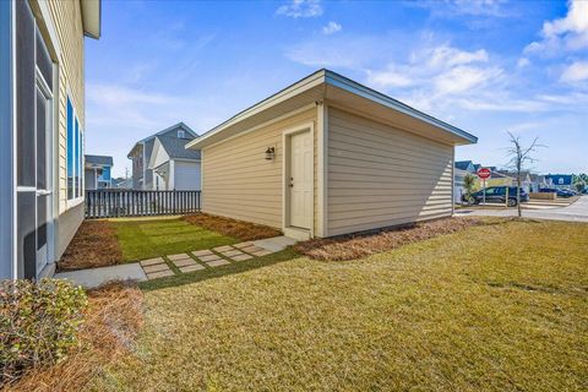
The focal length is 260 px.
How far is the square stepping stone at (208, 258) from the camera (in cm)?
430.1
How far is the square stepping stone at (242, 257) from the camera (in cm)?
430.1
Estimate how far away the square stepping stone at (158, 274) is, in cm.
345.3
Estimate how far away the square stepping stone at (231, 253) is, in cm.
461.5
